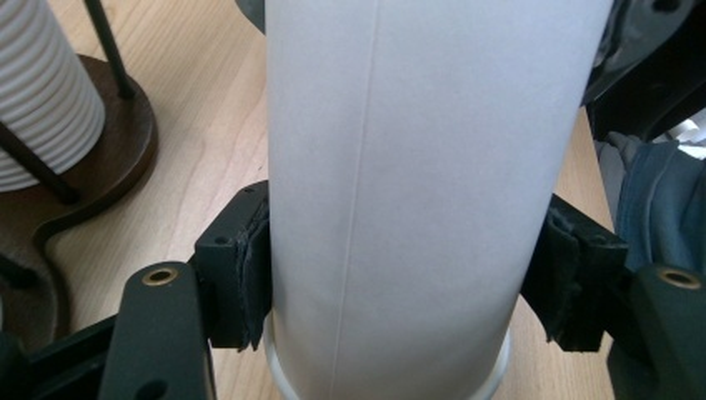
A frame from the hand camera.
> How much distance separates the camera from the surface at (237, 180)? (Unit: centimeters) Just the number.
19.3
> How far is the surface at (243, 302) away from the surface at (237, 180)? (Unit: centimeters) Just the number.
13.1
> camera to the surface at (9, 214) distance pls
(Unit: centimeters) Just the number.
15.1
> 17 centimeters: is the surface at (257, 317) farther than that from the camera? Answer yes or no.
No.
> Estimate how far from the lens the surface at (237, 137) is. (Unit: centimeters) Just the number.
20.7
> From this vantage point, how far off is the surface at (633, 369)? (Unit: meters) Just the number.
0.062
